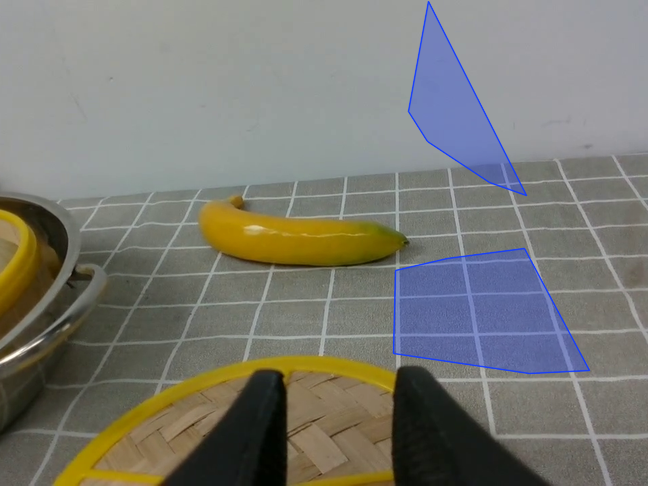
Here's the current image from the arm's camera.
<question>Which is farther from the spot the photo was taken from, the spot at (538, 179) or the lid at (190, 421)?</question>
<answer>the spot at (538, 179)</answer>
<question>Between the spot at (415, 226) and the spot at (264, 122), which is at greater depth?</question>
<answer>the spot at (264, 122)</answer>
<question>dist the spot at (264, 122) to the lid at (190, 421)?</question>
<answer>approximately 12.7 inches</answer>
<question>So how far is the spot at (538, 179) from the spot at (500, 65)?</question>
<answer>approximately 3.9 inches</answer>
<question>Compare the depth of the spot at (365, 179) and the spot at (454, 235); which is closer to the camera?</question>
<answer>the spot at (454, 235)</answer>
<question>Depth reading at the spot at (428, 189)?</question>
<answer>approximately 20.6 inches</answer>
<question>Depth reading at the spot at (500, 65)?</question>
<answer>approximately 20.1 inches</answer>
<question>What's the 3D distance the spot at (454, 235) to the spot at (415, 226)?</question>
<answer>approximately 1.3 inches</answer>
